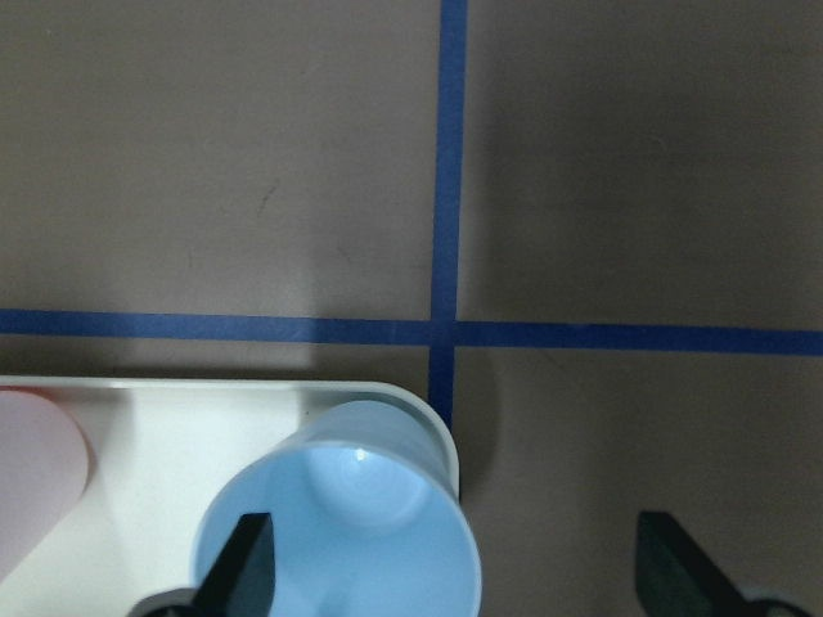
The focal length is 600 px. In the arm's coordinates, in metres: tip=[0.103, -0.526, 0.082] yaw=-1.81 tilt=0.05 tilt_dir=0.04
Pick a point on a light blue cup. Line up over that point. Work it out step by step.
Light blue cup: at (346, 540)
Where the gripper would land: (454, 475)
Error right in the image ≈ -0.041 m
Error up in the image ≈ -0.035 m
Image right, in the arm's axes = (cos(yaw), sin(yaw)) = (cos(-1.81), sin(-1.81)) = (-0.237, -0.972)
Image up, in the arm's axes = (-sin(yaw), cos(yaw)) = (0.972, -0.237)
Move = error right × image right + error up × image up = -0.041 × (-0.237, -0.972) + (-0.035) × (0.972, -0.237) = (-0.024, 0.048) m
New position = tip + move = (0.103, -0.526) + (-0.024, 0.048) = (0.079, -0.478) m
Distance to move = √((-0.024)² + 0.048²) = 0.054 m
Lined up before the move (within 0.02 m)? 0.054 ≥ 0.02, so no
